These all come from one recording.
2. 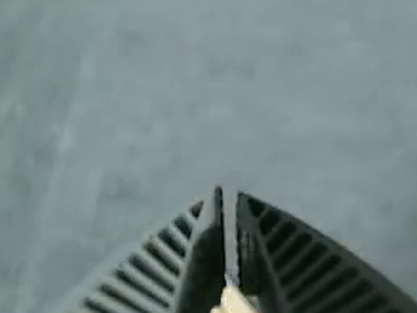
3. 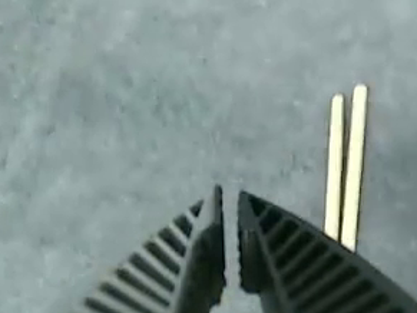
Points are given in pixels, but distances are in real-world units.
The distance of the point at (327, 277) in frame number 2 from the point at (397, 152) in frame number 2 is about 23.8 cm.
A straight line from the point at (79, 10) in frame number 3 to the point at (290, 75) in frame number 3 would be 9.6 cm long.
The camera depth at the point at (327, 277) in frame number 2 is 10.2 cm.
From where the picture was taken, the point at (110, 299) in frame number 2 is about 10.0 cm away.
